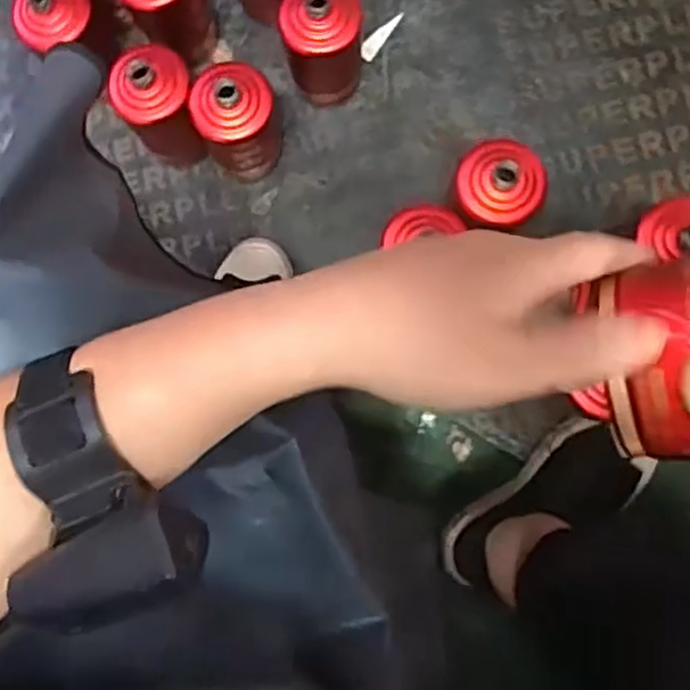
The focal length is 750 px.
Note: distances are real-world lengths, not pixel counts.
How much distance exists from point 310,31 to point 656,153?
1.373 feet

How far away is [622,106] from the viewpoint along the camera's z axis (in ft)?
2.812

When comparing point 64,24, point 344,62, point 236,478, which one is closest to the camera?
point 236,478

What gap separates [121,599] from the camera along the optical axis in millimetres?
257

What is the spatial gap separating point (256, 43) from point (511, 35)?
30.1cm

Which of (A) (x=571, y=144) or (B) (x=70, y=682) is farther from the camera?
(A) (x=571, y=144)

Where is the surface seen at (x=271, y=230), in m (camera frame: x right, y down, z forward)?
(-0.087, -0.135, 0.866)

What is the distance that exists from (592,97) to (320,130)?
31.2cm

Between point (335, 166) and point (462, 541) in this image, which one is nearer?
point (462, 541)

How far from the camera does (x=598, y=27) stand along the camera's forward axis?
2.815ft

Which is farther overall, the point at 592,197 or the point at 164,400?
the point at 592,197

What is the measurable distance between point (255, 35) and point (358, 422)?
50.2 centimetres

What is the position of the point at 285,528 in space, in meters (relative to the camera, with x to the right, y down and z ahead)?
(-0.035, 0.103, 0.433)

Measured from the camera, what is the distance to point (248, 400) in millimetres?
266

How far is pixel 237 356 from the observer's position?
263mm

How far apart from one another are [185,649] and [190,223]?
1.813 ft

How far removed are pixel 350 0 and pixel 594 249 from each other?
0.500 metres

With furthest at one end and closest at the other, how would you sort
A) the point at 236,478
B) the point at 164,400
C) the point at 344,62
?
the point at 344,62, the point at 236,478, the point at 164,400

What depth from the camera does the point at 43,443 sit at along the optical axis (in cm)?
26.4

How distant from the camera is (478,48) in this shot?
0.863 m

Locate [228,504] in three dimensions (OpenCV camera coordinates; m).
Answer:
(-0.066, 0.089, 0.425)

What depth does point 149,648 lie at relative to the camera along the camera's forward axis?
0.393 m

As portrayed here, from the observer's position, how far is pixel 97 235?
39.4 centimetres
